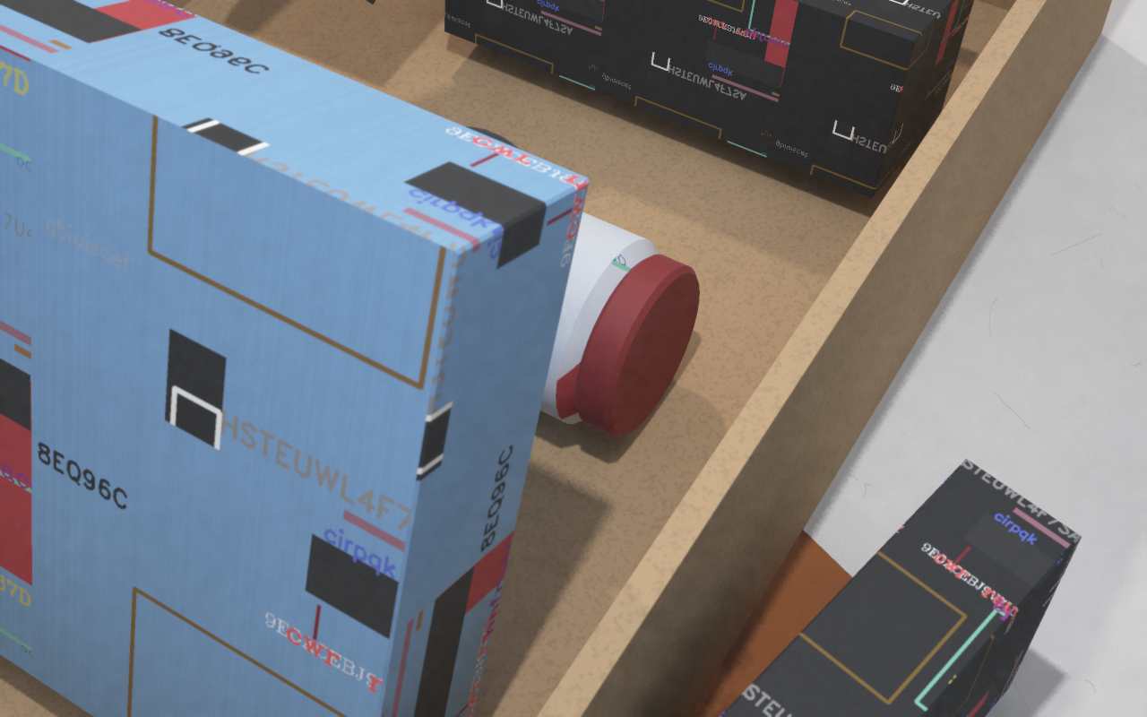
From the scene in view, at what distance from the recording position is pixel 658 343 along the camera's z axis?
507 mm

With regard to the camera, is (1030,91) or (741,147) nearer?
(1030,91)

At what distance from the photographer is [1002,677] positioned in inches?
17.24

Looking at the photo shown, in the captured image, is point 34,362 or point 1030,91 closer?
point 34,362

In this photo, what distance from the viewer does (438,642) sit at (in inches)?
15.39

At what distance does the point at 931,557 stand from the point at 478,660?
136 mm

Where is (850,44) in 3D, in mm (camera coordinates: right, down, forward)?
(107, -121, 549)

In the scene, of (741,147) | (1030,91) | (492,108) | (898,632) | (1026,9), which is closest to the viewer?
(898,632)

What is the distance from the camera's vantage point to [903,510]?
51.3 centimetres

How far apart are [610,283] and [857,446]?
0.117 m

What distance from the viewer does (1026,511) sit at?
398 millimetres

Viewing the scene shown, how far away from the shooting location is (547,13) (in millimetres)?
619

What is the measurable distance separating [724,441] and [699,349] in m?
0.171

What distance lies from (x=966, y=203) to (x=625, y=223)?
0.470 ft

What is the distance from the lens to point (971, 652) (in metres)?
0.373

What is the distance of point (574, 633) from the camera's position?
1.588 feet

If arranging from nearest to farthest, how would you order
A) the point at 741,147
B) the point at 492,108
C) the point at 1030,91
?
1. the point at 1030,91
2. the point at 741,147
3. the point at 492,108

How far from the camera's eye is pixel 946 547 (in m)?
0.392

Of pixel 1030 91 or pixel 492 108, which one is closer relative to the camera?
pixel 1030 91

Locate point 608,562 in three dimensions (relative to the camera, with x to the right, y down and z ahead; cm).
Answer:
(1.2, 7.2, 50.1)

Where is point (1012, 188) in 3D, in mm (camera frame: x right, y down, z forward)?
(188, -73, 610)

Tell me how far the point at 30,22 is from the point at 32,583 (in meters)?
0.170

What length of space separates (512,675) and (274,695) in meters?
0.103
